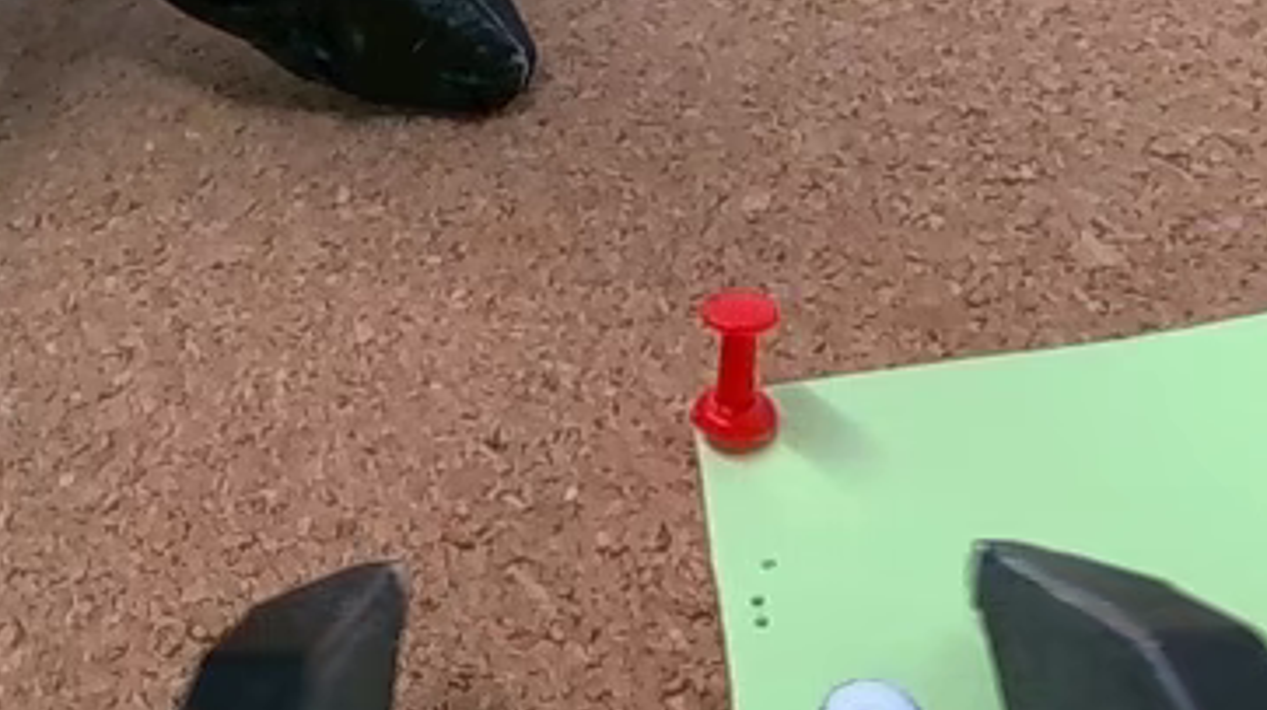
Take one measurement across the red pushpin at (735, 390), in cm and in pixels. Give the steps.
Real size ~ 1.5 cm
Edge pixels: (735, 292), (735, 452)
Apparent size = 452 - 292 = 160 px
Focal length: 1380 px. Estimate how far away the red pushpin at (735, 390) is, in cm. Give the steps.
Depth = focal length * real size / apparent size = 1380 * 1.5 / 160 = 12.9 cm
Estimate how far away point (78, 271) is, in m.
0.165
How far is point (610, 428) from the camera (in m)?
0.131
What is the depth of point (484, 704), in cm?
11.3
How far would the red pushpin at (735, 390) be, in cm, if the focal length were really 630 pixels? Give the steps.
Depth = focal length * real size / apparent size = 630 * 1.5 / 160 = 5.9 cm
